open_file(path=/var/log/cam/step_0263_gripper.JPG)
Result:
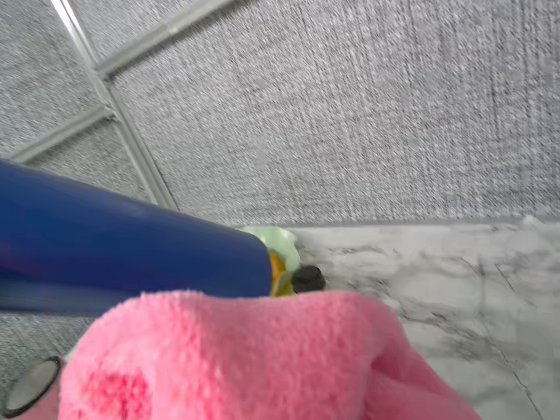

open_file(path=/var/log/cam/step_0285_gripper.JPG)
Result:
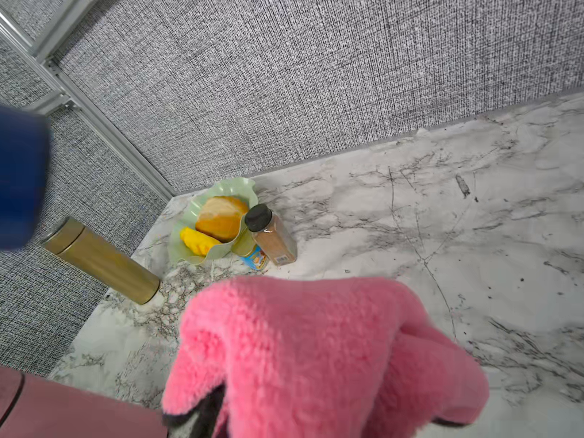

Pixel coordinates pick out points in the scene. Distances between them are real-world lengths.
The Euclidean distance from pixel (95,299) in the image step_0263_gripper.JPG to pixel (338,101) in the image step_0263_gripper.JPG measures 0.557 meters.
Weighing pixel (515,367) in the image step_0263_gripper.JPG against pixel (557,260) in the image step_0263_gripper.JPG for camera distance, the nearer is pixel (515,367) in the image step_0263_gripper.JPG.
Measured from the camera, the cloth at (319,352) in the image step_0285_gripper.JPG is 0.061 meters away.
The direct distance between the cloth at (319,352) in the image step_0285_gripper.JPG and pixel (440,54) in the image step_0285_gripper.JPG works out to 0.494 meters.
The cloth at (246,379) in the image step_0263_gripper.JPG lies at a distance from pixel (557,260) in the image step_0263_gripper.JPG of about 0.571 meters.
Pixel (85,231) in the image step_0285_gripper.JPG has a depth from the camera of 0.427 meters.
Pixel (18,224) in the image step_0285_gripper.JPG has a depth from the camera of 0.094 meters.
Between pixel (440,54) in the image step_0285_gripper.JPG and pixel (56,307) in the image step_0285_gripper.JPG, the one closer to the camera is pixel (440,54) in the image step_0285_gripper.JPG.
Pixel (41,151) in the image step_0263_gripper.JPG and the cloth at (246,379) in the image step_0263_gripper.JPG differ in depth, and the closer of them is the cloth at (246,379) in the image step_0263_gripper.JPG.
